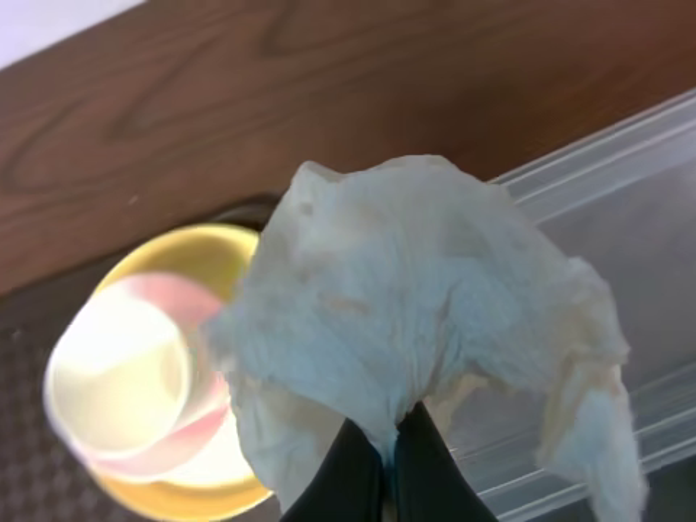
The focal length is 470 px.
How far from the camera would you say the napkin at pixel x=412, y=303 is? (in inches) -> Roughly 3.6 inches
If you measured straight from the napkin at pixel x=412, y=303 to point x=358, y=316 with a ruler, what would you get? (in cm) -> Roughly 1.1 centimetres
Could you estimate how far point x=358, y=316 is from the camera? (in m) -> Roughly 0.091 metres
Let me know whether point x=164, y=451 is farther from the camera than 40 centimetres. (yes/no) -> No
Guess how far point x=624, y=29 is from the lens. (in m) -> Roughly 0.316 metres
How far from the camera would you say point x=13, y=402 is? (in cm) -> Roughly 35.8 centimetres
